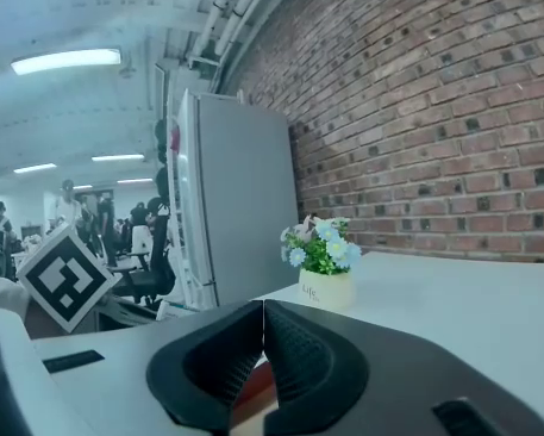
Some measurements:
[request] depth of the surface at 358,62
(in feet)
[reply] Around 1.9 feet
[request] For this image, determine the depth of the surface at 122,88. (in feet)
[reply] Around 5.5 feet
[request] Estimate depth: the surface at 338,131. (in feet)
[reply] Around 2.4 feet
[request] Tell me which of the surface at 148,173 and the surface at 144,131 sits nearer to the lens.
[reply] The surface at 144,131
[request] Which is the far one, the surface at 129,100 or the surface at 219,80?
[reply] The surface at 129,100
